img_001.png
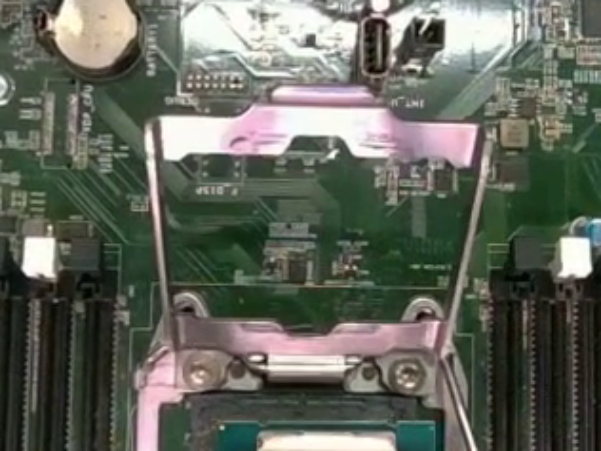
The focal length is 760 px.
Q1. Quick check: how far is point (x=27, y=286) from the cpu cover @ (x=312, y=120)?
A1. Approximately 0.076 metres

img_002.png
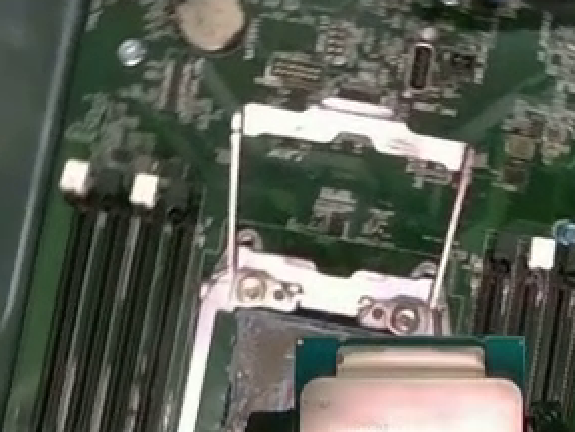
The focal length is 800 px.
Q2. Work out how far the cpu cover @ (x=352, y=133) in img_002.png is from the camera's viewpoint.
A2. Approximately 0.243 metres

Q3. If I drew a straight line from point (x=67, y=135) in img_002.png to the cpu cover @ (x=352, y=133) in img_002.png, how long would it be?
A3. Approximately 0.088 metres

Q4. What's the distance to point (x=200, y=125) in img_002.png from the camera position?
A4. Approximately 0.248 metres

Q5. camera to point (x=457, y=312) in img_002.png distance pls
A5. Approximately 0.242 metres

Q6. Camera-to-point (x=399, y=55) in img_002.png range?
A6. Approximately 0.241 metres

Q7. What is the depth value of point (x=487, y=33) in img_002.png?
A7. Approximately 0.238 metres

